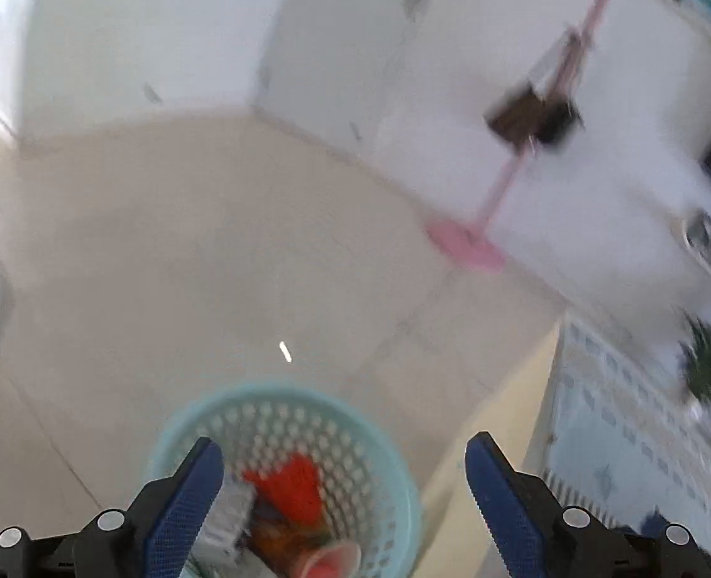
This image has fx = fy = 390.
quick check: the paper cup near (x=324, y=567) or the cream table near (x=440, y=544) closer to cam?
the cream table

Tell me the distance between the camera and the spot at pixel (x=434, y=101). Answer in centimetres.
157.5 cm

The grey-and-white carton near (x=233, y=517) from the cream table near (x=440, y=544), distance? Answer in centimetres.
25.2 cm

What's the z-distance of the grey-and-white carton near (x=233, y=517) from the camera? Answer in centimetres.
39.1 cm

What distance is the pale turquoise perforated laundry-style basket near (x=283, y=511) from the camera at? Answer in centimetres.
43.1 cm

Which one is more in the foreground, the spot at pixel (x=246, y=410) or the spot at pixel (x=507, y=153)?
the spot at pixel (x=246, y=410)

